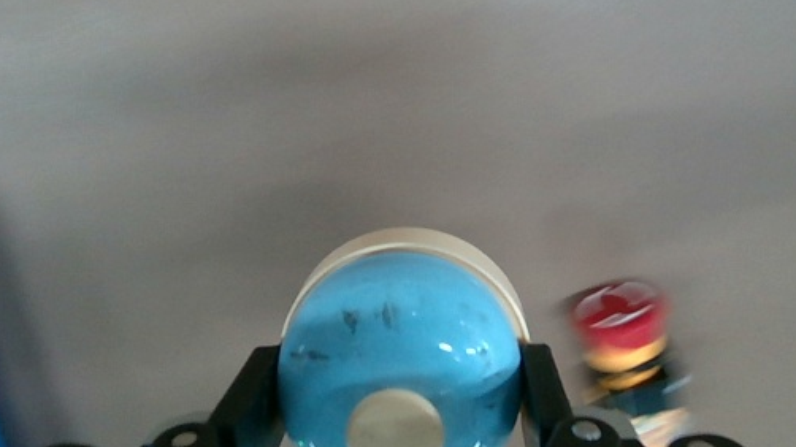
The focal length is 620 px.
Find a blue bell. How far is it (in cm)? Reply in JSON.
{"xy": [400, 392], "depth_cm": 12.8}
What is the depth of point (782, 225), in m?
0.28
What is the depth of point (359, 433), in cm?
12.7
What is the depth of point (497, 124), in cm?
27.5
